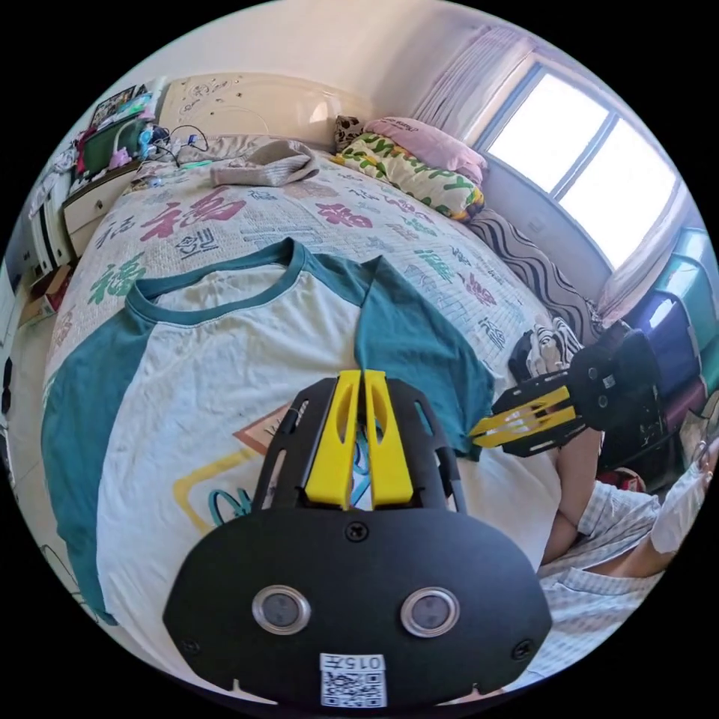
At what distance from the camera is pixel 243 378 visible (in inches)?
6.17

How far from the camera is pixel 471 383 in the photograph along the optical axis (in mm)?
251

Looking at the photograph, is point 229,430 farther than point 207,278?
No

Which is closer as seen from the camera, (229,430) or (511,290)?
(229,430)

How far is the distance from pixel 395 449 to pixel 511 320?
541 millimetres

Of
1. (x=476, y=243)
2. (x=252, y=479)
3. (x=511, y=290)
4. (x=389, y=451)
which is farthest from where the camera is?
(x=476, y=243)

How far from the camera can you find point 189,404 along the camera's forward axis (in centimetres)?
13.1

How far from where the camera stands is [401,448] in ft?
0.25

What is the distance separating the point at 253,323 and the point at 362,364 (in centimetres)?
11.2

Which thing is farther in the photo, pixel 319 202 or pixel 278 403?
pixel 319 202

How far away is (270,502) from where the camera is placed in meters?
0.06

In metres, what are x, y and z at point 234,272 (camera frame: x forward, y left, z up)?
(0.194, 0.143, 0.105)

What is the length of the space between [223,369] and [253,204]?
363 mm

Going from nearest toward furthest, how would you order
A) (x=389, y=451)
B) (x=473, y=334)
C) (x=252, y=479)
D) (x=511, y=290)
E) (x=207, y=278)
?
(x=389, y=451), (x=252, y=479), (x=207, y=278), (x=473, y=334), (x=511, y=290)

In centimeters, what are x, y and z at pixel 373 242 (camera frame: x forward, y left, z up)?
(36.4, -2.0, 24.0)

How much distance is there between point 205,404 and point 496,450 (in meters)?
0.32

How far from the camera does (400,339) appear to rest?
0.23 m

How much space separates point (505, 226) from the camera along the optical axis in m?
0.89

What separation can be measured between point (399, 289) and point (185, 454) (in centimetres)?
29.4

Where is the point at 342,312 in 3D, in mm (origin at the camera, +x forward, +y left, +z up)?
(223, 22, 58)

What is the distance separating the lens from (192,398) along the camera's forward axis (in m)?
0.13

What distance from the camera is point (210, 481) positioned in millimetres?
112

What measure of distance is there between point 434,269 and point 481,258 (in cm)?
44.8
